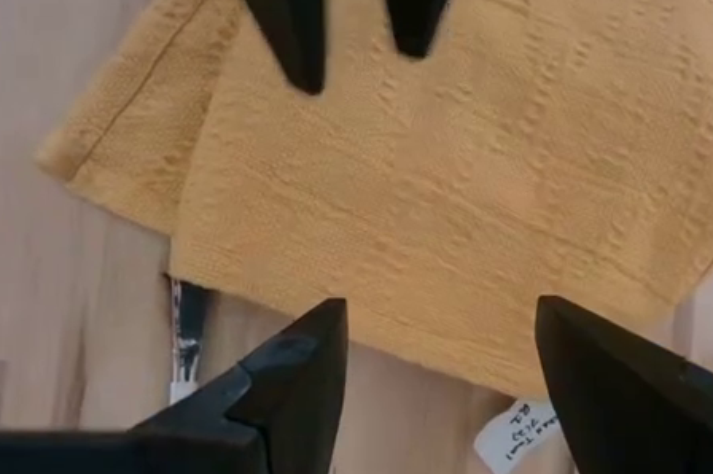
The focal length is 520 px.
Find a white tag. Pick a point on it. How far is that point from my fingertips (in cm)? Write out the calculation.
Where the fingertips would meet: at (447, 328), depth ≈ 10.9 cm
White tag: at (516, 431), depth ≈ 24.3 cm
Forward = object depth - fingertip depth = 24.3 - 10.9 = 13.4 cm
Right of the fingertips ≈ 4.6 cm
Down from the fingertips ≈ 7.2 cm
Straight-line distance = √(forward² + right² + down²) = √(13.4² + 4.6² + 7.2²) = 15.9 cm
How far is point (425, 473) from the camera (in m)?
0.234
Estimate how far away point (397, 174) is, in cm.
19.9
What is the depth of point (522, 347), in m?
0.208
